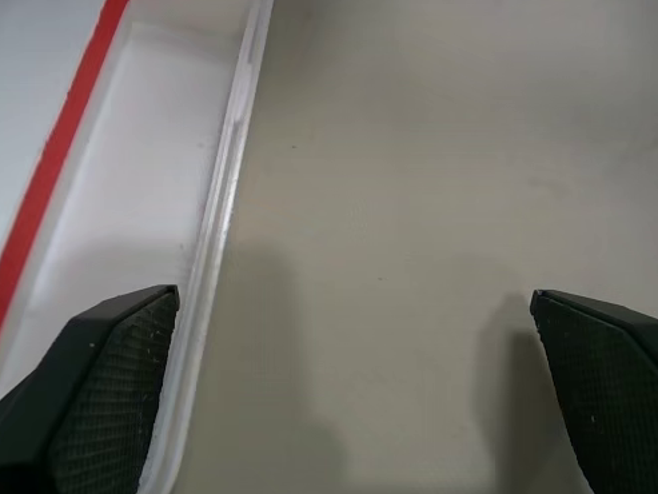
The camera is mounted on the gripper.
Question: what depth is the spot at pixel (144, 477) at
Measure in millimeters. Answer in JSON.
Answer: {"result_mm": 81}

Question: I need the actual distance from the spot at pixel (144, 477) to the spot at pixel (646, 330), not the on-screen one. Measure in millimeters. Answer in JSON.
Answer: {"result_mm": 78}

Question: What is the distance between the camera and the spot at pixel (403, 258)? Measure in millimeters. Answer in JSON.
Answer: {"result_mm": 115}

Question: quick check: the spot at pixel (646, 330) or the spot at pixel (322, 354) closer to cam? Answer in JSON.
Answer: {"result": "spot at pixel (646, 330)"}

